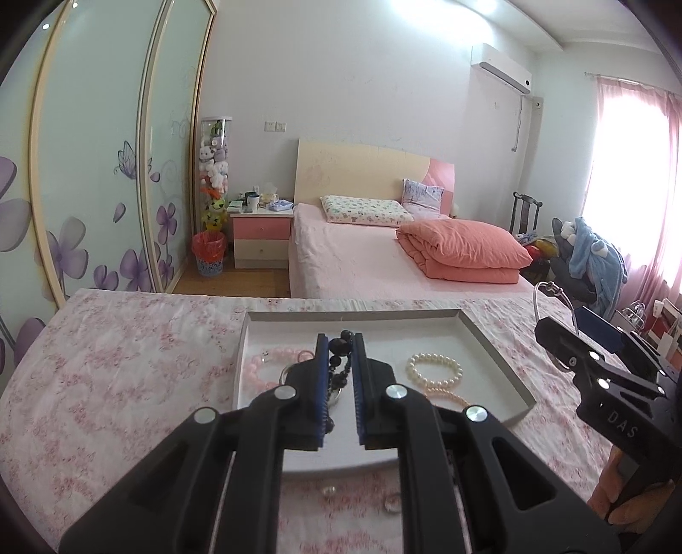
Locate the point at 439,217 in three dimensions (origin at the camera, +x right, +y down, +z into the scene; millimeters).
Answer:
(855, -526, 2103)

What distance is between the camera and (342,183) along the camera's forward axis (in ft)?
6.763

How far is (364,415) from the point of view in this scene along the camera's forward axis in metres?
0.072

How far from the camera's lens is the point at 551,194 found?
2050 millimetres

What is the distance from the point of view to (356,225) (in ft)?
5.953

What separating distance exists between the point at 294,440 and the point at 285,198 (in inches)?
86.51

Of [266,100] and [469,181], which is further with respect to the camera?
[469,181]

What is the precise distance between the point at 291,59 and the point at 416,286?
198.1cm

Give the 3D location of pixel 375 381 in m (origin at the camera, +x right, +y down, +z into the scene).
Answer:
(0.012, 0.036, 0.086)

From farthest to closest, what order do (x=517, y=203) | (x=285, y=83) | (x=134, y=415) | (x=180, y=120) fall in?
(x=517, y=203) → (x=285, y=83) → (x=180, y=120) → (x=134, y=415)

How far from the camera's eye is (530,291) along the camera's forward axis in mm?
1254

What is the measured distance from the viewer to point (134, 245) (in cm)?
106.3

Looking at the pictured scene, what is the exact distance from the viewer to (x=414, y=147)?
82.58 inches

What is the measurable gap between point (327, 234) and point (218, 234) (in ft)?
2.984

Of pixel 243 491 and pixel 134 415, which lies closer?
pixel 243 491

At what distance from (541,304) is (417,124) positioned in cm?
208.5

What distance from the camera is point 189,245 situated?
1926 mm

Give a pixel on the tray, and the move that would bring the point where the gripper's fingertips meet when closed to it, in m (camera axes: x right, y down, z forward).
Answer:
(498,362), offset (0.216, 0.079, 0.164)
